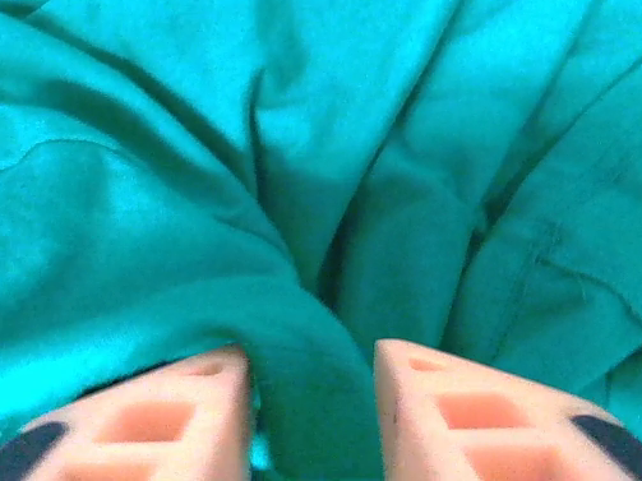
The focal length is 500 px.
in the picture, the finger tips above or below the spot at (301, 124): below
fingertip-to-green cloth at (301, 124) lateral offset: 0.3 cm to the left
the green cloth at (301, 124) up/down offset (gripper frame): 1.4 cm up
